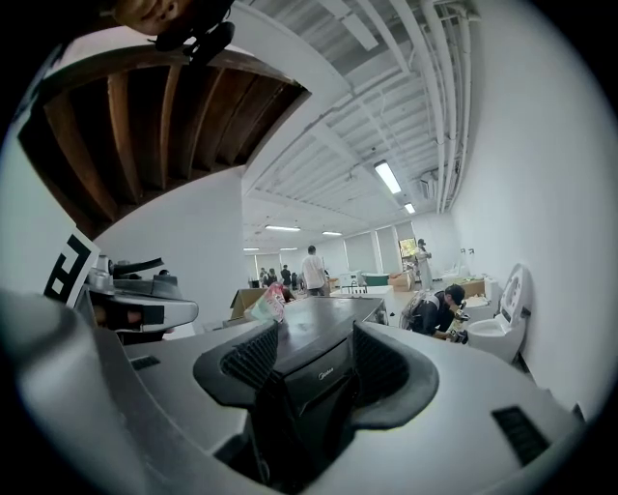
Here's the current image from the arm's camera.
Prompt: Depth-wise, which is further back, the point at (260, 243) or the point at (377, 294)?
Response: The point at (260, 243).

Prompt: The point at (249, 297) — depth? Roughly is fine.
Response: Roughly 4 feet.

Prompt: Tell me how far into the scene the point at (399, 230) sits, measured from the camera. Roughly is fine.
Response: Roughly 15 feet.

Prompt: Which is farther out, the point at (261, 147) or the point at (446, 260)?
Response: The point at (446, 260).

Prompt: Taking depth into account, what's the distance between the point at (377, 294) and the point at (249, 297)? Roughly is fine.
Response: Roughly 9 feet.

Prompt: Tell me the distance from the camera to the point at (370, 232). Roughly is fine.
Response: Roughly 16 feet.

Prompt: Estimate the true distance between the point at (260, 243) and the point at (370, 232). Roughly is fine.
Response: Roughly 12 feet.

